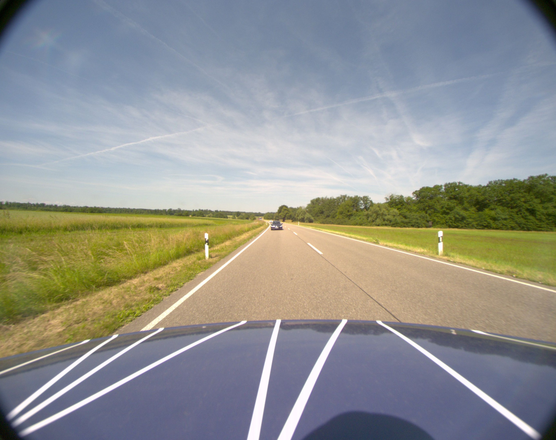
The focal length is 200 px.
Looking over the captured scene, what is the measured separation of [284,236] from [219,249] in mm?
8295

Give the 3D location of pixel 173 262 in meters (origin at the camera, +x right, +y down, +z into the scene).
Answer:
(-4.28, 1.64, 7.93)

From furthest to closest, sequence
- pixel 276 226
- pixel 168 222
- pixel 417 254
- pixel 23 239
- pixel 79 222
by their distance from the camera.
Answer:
1. pixel 276 226
2. pixel 168 222
3. pixel 79 222
4. pixel 23 239
5. pixel 417 254

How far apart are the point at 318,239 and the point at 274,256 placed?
7771mm

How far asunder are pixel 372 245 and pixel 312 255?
5.41 meters

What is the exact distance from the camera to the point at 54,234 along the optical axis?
1114cm

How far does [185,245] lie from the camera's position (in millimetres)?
9213

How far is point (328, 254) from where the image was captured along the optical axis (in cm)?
912

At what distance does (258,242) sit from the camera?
48.0 feet

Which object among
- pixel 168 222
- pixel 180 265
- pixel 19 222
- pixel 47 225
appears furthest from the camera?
pixel 168 222

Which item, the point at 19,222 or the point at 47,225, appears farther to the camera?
the point at 47,225

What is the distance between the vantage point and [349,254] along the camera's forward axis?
29.9ft

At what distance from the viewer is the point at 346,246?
11669 mm

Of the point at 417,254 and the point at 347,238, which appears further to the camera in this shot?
the point at 347,238

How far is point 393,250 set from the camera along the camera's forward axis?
1025 centimetres

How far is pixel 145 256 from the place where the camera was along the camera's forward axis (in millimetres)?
7524

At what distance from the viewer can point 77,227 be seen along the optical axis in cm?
1353

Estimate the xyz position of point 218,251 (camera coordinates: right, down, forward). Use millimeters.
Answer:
(-3410, 1630, 10890)

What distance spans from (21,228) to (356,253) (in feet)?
57.2

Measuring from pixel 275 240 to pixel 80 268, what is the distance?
12072 millimetres

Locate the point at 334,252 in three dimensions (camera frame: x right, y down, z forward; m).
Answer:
(2.81, 1.50, 9.83)

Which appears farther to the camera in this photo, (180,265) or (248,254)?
(248,254)

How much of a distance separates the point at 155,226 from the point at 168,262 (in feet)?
54.6
